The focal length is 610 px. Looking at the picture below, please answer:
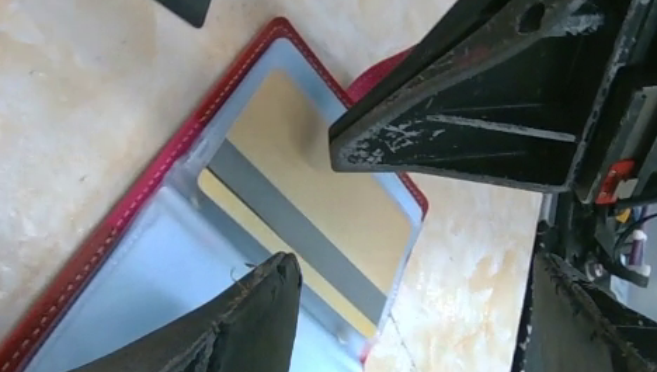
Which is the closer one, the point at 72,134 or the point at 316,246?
the point at 72,134

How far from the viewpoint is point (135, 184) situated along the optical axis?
17.7 centimetres

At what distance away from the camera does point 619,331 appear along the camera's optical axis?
0.291 feet

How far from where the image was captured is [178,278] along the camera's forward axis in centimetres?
17.2

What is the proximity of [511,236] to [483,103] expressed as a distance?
163 millimetres

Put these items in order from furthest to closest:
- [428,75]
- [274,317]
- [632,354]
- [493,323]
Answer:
[493,323]
[428,75]
[274,317]
[632,354]

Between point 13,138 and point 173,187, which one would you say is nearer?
point 13,138

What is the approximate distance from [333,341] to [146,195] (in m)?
0.08

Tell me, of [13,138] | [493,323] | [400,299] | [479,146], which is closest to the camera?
[13,138]

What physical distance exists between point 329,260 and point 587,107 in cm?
9.9

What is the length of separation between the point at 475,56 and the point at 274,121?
0.07 metres

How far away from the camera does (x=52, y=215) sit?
0.16 m

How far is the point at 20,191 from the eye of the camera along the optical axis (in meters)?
0.16

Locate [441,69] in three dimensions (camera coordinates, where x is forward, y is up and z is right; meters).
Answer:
(0.175, 0.034, 0.033)

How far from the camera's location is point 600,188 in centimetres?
18.4

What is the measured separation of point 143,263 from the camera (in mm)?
167

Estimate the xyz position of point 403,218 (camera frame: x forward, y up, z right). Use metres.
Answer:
(0.246, -0.013, 0.031)

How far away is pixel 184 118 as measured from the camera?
0.19 metres

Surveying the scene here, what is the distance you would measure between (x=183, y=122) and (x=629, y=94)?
0.429 feet

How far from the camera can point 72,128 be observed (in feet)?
0.55

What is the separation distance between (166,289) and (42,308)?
29 millimetres

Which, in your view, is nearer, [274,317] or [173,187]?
[274,317]

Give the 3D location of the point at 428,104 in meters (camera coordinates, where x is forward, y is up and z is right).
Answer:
(0.184, 0.025, 0.031)
